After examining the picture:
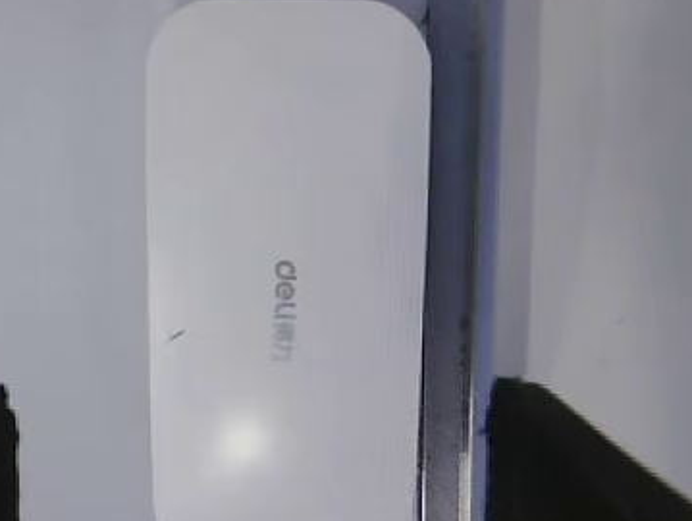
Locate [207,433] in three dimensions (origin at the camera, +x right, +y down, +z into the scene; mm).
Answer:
(-33, 41, 222)

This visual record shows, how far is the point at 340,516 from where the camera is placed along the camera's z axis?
0.230 meters

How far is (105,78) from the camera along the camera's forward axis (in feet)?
0.768

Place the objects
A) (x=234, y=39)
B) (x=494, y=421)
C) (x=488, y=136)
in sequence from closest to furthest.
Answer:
(x=494, y=421), (x=234, y=39), (x=488, y=136)

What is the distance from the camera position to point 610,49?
0.242m

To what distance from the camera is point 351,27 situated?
0.679ft

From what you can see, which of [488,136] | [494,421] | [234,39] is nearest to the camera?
[494,421]

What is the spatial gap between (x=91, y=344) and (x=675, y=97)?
0.163 metres

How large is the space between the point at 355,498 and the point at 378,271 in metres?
0.057

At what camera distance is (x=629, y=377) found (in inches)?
10.34

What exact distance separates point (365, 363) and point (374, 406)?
0.036ft

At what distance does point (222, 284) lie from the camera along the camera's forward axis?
0.695 feet

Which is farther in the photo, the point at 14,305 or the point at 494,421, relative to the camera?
the point at 14,305

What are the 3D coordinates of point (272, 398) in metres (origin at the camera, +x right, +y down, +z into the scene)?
(-0.017, 0.032, 0.220)

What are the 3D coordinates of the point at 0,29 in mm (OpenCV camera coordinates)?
(-86, -58, 230)

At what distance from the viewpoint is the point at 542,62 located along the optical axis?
242mm

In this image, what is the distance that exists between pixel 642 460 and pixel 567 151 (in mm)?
88

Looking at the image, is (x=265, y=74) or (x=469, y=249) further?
(x=469, y=249)

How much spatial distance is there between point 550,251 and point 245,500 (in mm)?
101

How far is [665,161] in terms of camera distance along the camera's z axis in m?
0.250

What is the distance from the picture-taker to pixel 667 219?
253 millimetres

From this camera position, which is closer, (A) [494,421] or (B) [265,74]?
(A) [494,421]

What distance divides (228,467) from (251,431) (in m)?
0.011
